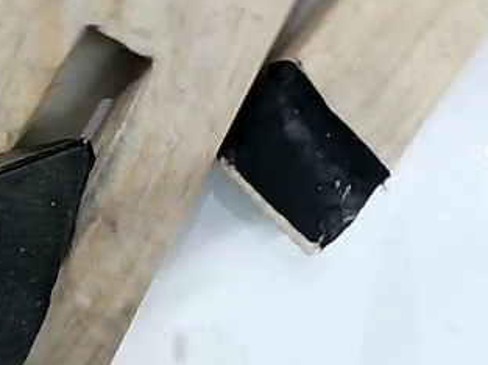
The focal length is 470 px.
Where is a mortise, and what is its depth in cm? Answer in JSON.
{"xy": [94, 52], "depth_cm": 9.3}
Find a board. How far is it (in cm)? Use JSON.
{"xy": [329, 117], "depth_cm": 10.9}
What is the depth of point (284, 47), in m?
0.112
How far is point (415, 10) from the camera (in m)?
0.115
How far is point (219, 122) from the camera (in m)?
0.101
